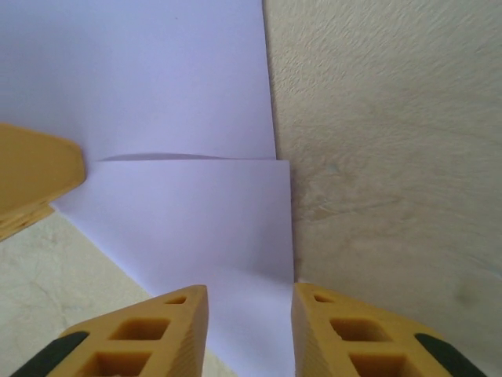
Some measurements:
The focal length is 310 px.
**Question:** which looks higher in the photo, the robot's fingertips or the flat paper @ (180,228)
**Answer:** the flat paper @ (180,228)

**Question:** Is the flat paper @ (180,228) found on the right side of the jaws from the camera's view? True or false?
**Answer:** false

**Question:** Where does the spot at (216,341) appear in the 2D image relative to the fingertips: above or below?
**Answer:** below

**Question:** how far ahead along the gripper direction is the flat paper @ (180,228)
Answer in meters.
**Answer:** ~0.033 meters

